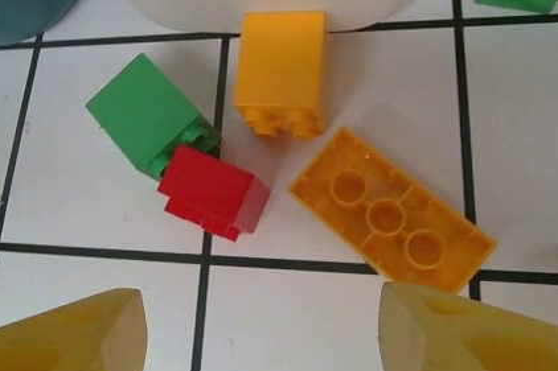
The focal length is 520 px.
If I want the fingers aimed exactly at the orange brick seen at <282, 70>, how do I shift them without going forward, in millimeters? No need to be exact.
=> right by 10 mm, then up by 4 mm
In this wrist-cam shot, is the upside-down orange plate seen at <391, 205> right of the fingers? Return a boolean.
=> true
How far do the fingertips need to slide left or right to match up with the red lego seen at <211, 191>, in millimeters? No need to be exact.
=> left by 15 mm
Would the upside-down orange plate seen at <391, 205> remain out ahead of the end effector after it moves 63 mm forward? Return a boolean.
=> true
